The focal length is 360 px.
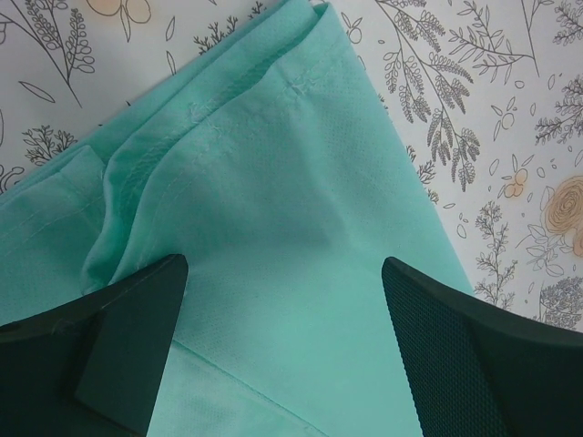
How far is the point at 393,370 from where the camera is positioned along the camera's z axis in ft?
0.709

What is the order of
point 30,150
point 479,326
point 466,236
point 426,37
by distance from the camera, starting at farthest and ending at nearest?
point 466,236 > point 426,37 > point 30,150 > point 479,326

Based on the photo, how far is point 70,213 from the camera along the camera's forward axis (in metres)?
0.133

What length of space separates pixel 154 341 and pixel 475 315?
3.76 inches

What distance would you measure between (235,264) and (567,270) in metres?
0.236

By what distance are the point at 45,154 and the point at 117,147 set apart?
0.082ft

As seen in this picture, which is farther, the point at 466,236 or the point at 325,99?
the point at 466,236

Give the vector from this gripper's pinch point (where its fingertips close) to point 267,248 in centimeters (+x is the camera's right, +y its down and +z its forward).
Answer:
(-0.6, -0.6, 1.2)

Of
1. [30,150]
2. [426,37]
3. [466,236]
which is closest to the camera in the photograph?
[30,150]

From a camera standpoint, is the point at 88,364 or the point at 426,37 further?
the point at 426,37

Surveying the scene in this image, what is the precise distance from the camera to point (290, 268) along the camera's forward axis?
0.169 meters

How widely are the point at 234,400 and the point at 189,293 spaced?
0.067 meters

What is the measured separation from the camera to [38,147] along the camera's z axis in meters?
0.126

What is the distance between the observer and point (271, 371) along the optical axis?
185 millimetres

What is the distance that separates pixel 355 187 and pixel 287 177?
34mm

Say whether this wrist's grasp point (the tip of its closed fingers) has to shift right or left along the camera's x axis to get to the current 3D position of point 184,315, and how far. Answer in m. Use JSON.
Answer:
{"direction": "left", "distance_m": 0.043}

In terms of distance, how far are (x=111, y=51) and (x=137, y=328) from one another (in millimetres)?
93

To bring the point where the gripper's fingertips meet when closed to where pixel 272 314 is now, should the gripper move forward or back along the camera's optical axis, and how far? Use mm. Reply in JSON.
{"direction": "forward", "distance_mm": 25}

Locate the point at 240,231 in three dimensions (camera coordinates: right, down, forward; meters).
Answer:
(-0.019, 0.004, 0.155)

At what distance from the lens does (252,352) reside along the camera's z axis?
0.177 metres

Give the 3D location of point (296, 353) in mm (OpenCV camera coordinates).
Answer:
(6, 69, 188)

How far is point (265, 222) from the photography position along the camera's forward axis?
0.513 feet

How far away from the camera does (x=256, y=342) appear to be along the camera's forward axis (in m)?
0.176

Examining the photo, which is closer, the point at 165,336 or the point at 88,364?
the point at 88,364

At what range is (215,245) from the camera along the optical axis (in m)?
0.153

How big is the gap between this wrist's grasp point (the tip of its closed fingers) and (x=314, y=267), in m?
0.029

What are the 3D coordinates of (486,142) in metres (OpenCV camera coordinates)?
(0.105, -0.041, 0.183)
